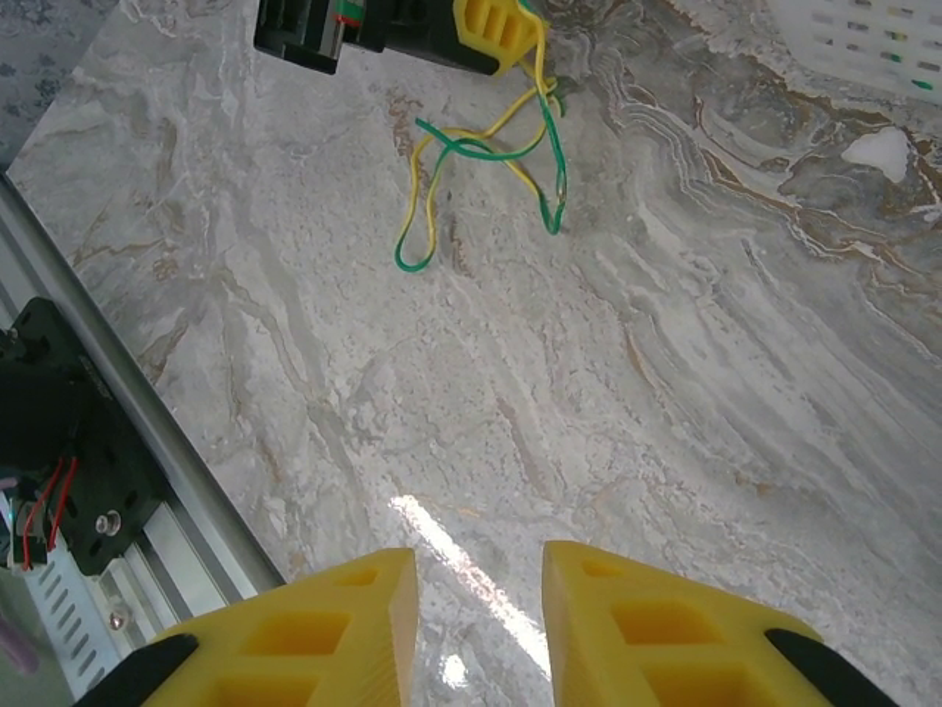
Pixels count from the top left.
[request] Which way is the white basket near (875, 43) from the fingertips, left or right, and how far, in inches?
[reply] right by 5.9 in
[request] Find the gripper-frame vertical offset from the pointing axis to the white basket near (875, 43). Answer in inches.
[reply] up by 3.4 in
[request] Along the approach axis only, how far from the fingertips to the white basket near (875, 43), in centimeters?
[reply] 17.2 cm
